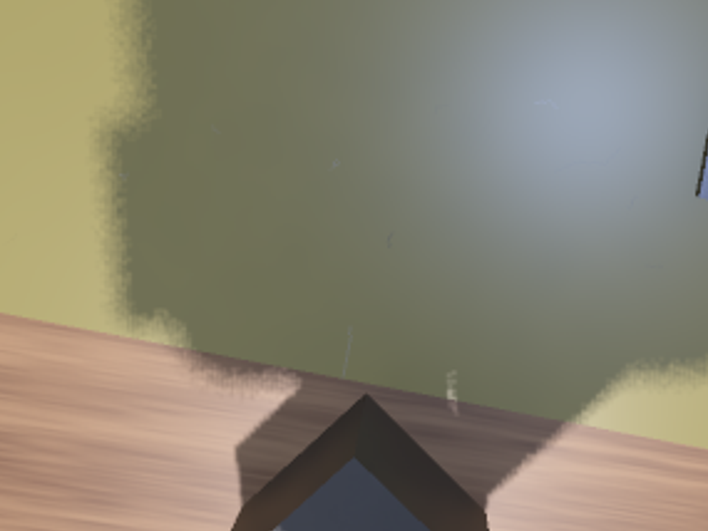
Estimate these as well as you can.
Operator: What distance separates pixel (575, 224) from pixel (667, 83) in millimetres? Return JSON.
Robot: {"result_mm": 27}
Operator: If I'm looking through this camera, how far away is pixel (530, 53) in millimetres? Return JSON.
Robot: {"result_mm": 148}
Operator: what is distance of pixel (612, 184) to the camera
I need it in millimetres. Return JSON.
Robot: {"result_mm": 151}
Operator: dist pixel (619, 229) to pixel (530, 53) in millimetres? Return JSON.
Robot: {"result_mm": 33}
